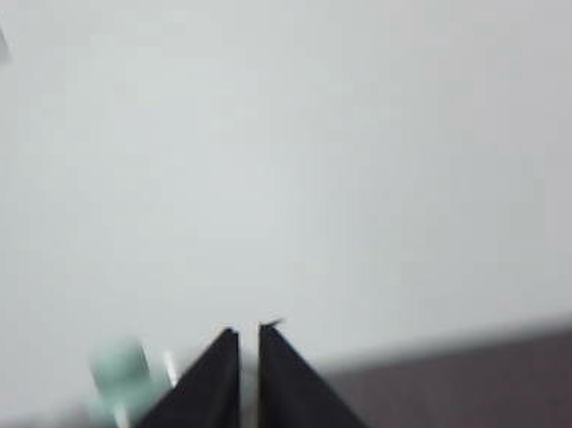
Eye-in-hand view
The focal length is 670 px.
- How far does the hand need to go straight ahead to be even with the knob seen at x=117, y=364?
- 20.9 centimeters.
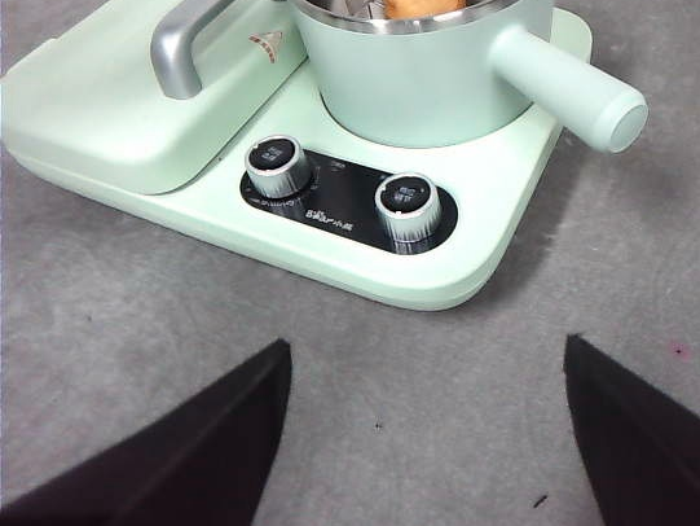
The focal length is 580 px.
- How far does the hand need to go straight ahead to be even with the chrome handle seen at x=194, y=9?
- 26.1 centimeters.
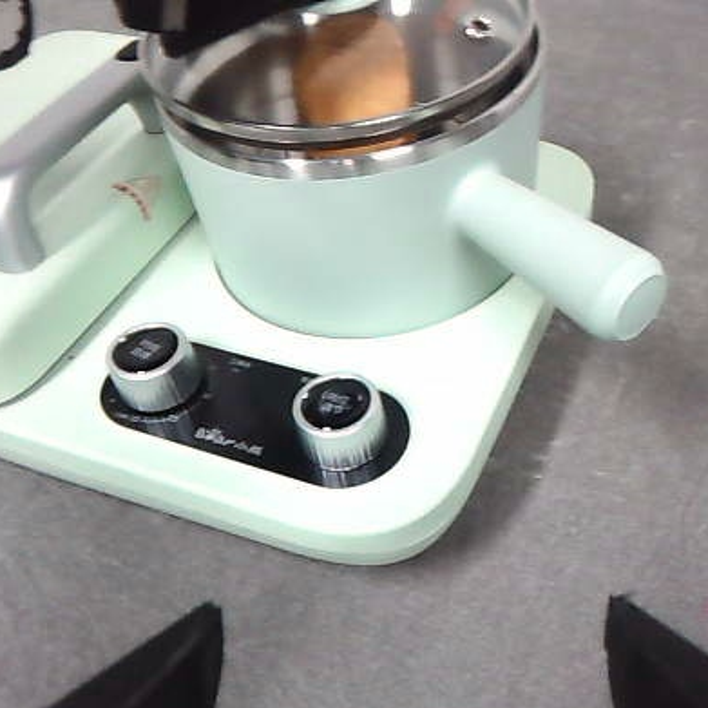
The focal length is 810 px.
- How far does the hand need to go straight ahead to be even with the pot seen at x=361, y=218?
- 20.6 centimeters.
